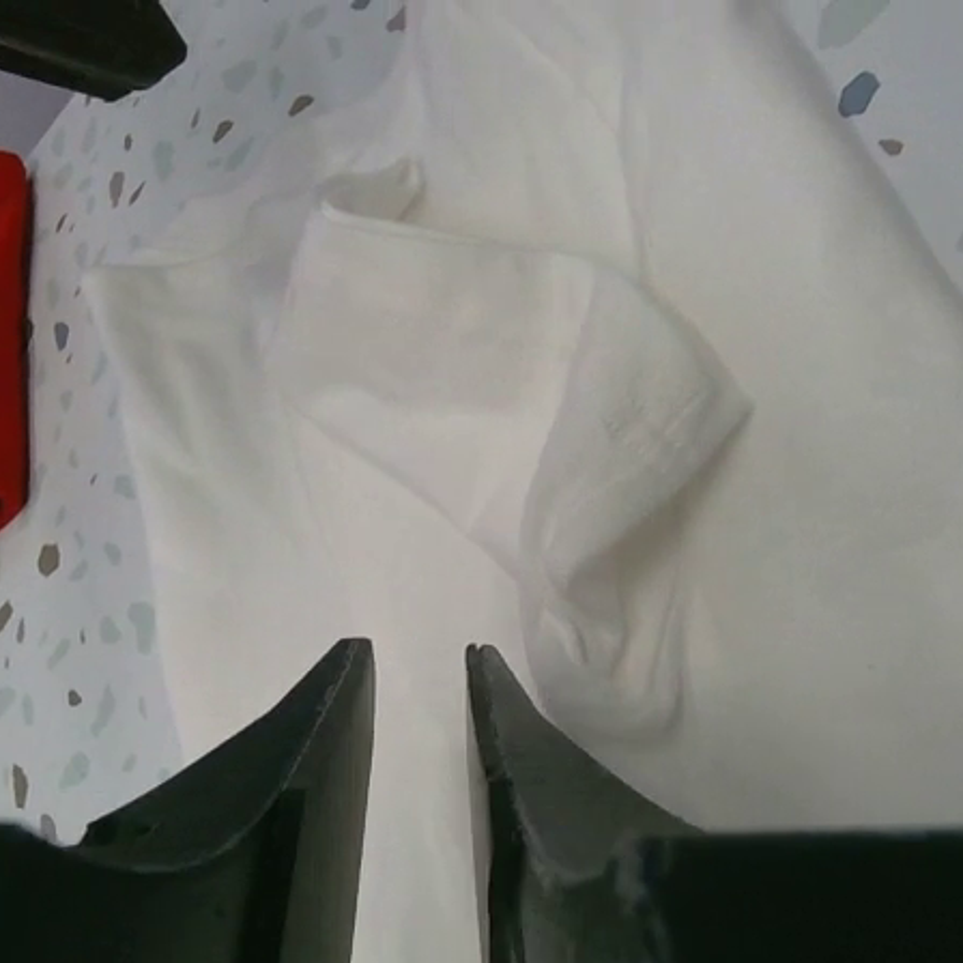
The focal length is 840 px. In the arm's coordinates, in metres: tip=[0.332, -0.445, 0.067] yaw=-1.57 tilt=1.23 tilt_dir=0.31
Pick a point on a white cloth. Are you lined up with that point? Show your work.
White cloth: pixel (897, 585)
Going straight down, the gripper lands at: (566, 679)
Error right in the image ~ 0.067 m
Error up in the image ~ 0.013 m
Image right, in the arm's axes = (cos(yaw), sin(yaw)) = (cos(-1.57), sin(-1.57)) = (0.001, -1.000)
Image up, in the arm's axes = (-sin(yaw), cos(yaw)) = (1.000, 0.001)
Move = error right * image right + error up * image up = 0.067 * (0.001, -1.000) + 0.013 * (1.000, 0.001) = (0.013, -0.067) m
New position = tip + move = (0.332, -0.445) + (0.013, -0.067) = (0.345, -0.512) m
Distance to move = sqrt(0.013**2 + (-0.067)**2) = 0.068 m
Lined up (within 0.02 m)? 0.068 >= 0.02, so no
